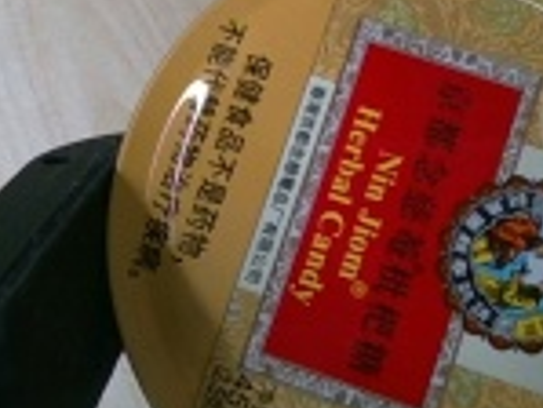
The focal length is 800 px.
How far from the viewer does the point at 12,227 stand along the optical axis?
0.241ft

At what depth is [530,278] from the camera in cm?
7.1

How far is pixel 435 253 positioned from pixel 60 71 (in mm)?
138

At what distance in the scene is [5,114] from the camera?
18.9 cm

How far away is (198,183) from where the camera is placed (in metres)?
0.08

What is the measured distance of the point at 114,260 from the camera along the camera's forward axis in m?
0.08

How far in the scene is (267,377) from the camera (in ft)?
0.24

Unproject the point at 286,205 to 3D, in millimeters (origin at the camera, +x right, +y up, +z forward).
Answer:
(2, 0, 75)

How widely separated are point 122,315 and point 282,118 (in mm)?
24

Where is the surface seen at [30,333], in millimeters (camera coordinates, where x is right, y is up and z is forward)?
(-20, -11, 69)

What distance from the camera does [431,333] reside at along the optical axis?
72 millimetres

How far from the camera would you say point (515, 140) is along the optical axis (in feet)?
0.23

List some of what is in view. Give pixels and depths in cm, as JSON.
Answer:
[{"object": "round herbal candy tin", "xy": [435, 242], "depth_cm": 7.2}]
